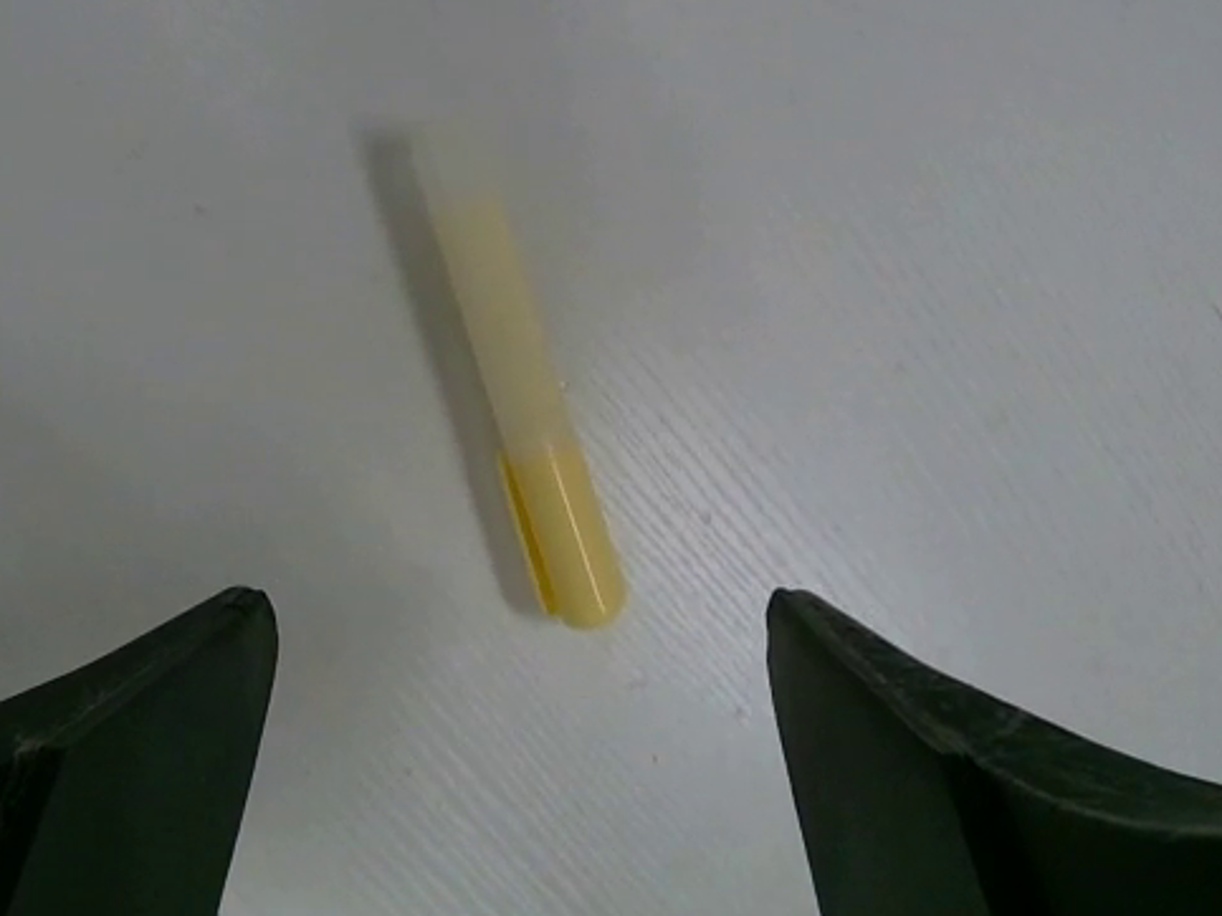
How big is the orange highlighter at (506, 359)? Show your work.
Actual size: about 12.1 cm
Endpoints: (433, 132), (593, 626)
Size in the image = sqrt((593 - 433)^2 + (626 - 132)^2) = 519 px
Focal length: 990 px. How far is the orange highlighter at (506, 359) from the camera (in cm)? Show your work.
Distance from the camera = focal length * actual size / size in the image = 990 * 12.1 / 519 = 23.1 cm
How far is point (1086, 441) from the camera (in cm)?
28.5
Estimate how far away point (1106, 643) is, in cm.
28.7
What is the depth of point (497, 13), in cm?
23.7
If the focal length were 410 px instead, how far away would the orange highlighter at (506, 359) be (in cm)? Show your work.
Distance from the camera = focal length * actual size / size in the image = 410 * 12.1 / 519 = 9.6 cm
